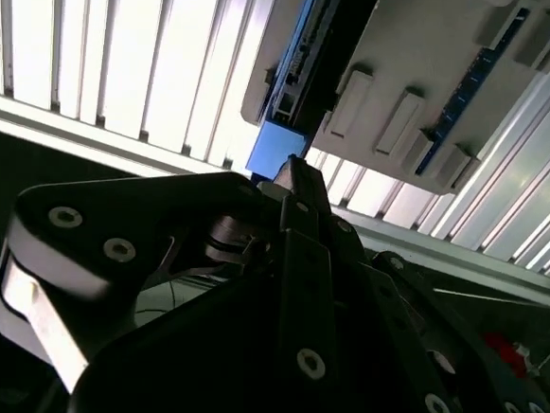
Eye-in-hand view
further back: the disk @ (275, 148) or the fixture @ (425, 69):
the fixture
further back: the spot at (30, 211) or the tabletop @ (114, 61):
the tabletop @ (114, 61)
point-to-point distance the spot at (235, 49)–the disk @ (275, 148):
6.5 inches
